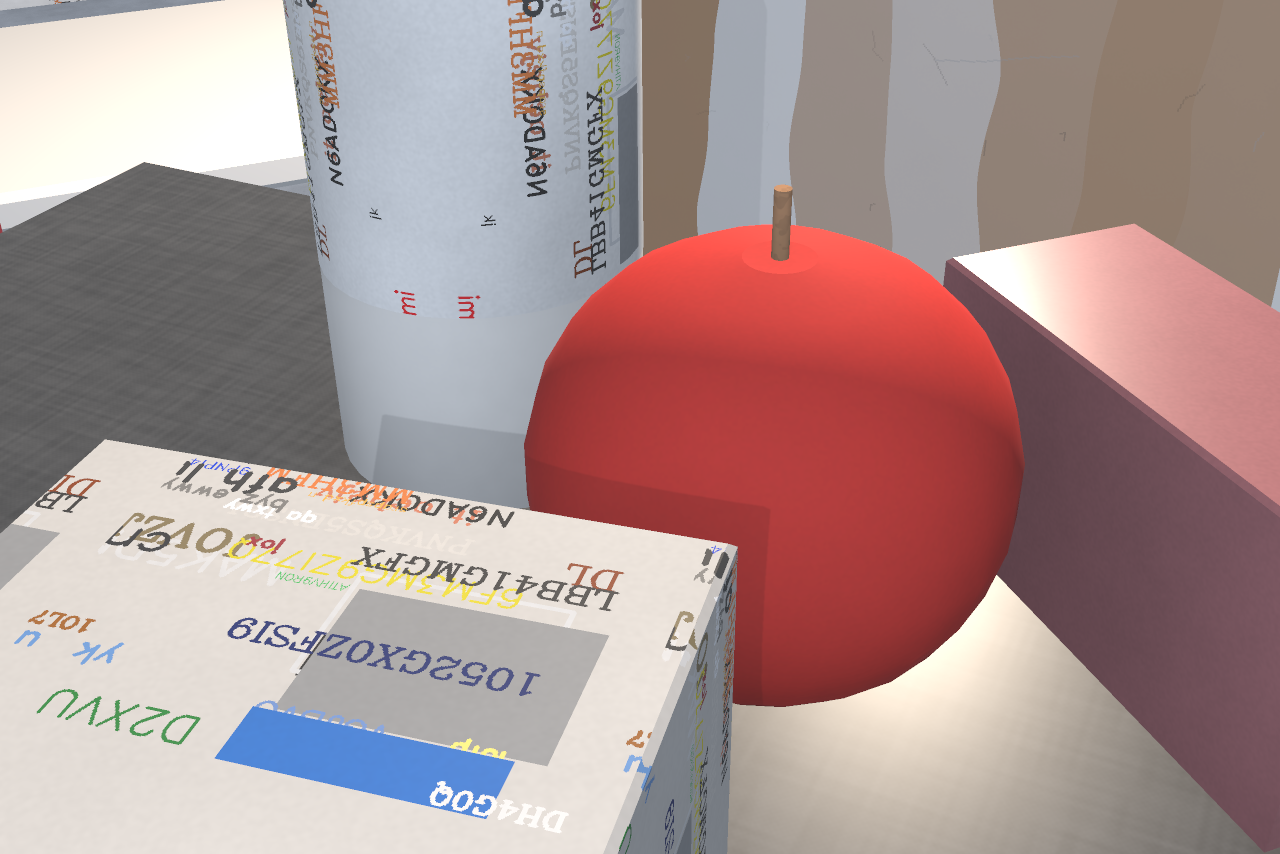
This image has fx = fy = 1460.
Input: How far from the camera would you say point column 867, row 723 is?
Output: 22.0 cm
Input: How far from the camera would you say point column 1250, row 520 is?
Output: 18.7 cm
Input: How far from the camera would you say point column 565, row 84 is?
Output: 23.1 cm
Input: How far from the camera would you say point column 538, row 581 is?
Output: 13.4 cm
